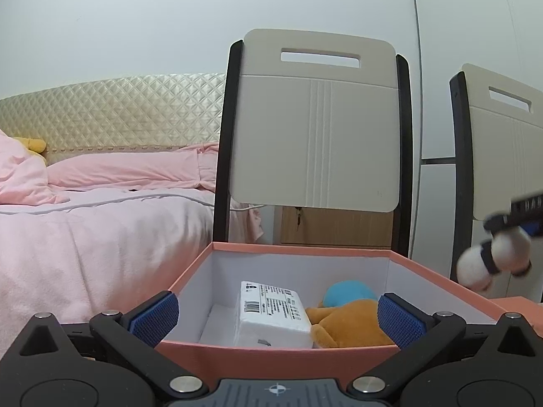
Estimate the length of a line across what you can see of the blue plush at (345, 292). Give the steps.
True span ~ 7.1 cm
Edge pixels: (324, 296), (370, 288)
Apparent span = sqrt((370 - 324)**2 + (296 - 288)**2) = 47 px
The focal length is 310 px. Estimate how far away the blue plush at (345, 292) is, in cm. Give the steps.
Depth = focal length * true span / apparent span = 310 * 7.1 / 47 = 46.8 cm
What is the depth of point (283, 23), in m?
1.281
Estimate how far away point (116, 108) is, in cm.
119.3
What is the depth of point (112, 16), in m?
1.228
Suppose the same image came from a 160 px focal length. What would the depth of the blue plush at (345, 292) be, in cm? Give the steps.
Depth = focal length * true span / apparent span = 160 * 7.1 / 47 = 24.2 cm
